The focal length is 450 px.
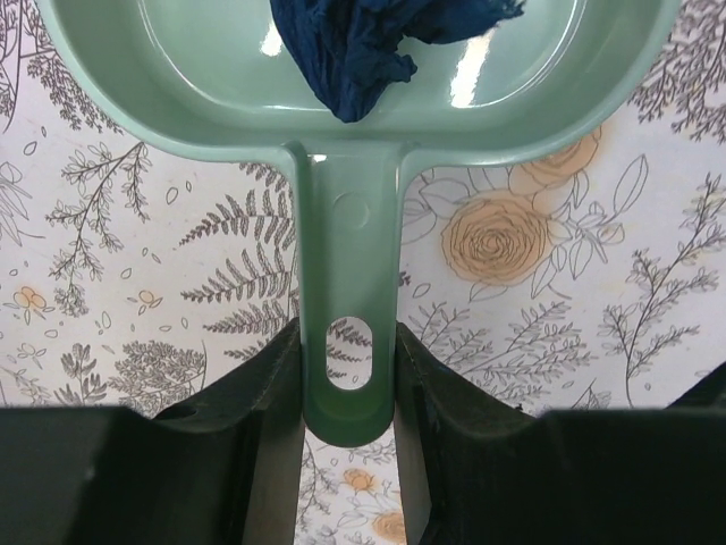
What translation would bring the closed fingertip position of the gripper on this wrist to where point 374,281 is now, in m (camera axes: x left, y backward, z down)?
(-0.007, 0.031, -0.017)

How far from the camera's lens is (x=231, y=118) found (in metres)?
0.128

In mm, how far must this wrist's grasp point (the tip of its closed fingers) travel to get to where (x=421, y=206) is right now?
54

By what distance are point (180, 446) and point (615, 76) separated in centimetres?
11.2

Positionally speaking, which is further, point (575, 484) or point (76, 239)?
point (76, 239)

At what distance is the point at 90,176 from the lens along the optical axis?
0.589 feet

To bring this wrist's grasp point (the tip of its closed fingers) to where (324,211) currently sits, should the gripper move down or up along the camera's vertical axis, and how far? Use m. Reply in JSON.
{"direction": "up", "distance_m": 0.034}

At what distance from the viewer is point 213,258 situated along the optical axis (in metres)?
0.193

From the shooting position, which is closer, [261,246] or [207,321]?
[261,246]

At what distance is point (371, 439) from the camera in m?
0.126

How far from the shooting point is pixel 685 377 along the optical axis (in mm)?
192

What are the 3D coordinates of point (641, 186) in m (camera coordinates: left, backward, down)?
(-0.099, -0.151, -0.031)

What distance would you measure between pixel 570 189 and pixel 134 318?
0.203m

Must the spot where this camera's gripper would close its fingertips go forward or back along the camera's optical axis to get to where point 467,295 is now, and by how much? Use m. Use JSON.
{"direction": "forward", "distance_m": 0.036}

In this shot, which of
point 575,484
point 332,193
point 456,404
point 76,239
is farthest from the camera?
point 76,239

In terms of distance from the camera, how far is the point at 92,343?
235 millimetres

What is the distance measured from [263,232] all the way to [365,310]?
78 millimetres

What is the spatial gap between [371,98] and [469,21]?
0.030m

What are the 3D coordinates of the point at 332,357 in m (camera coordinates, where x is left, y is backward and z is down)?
(0.010, -0.215, 0.039)

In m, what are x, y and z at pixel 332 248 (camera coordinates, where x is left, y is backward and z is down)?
(0.005, -0.115, -0.007)

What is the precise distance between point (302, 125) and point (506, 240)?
0.291 feet

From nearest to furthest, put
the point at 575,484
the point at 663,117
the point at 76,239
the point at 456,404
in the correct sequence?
the point at 575,484
the point at 456,404
the point at 663,117
the point at 76,239

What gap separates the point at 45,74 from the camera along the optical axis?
0.159m

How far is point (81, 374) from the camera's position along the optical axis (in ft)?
0.822

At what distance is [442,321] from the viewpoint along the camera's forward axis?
0.194 m

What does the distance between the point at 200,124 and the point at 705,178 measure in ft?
0.529

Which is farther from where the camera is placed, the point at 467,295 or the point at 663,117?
the point at 467,295
